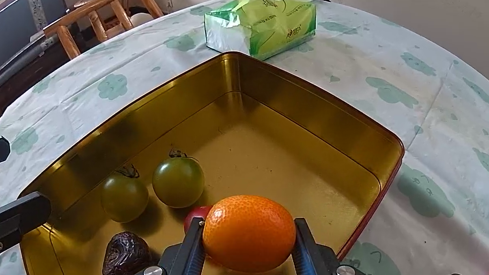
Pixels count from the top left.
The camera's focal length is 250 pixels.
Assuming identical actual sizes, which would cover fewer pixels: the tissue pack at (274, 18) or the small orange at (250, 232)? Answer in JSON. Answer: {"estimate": "the tissue pack"}
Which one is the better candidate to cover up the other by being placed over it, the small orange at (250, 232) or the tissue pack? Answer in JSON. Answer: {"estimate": "the tissue pack"}
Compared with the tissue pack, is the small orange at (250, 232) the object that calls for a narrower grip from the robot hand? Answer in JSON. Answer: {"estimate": "yes"}
